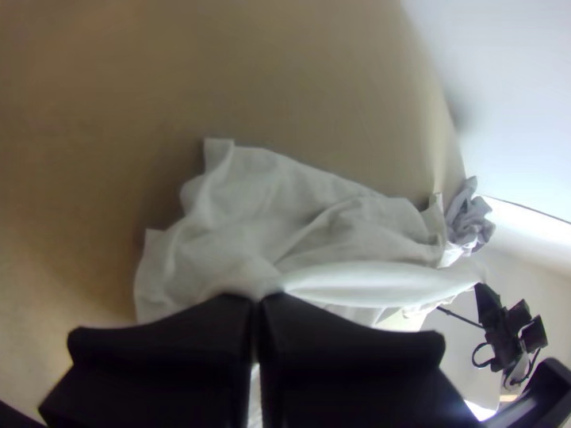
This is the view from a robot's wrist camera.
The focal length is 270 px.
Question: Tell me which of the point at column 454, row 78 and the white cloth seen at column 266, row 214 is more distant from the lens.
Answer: point at column 454, row 78

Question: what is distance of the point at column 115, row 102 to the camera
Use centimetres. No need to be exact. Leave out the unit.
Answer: 12

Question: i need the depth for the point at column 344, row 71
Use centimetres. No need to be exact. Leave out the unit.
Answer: 24

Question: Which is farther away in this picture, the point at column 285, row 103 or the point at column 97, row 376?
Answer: point at column 285, row 103

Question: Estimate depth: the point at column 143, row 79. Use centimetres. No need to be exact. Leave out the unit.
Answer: 13

